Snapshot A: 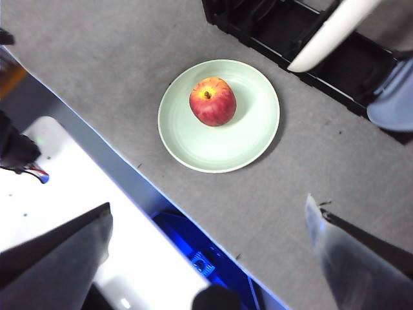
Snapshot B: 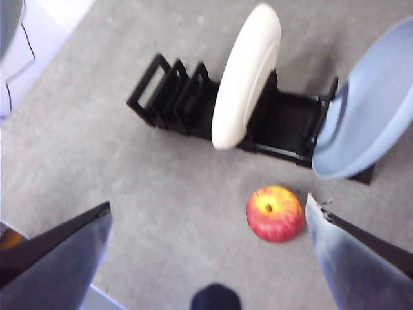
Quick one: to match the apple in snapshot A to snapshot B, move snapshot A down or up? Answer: down
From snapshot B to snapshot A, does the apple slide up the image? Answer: yes
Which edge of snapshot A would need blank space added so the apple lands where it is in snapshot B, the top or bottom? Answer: top
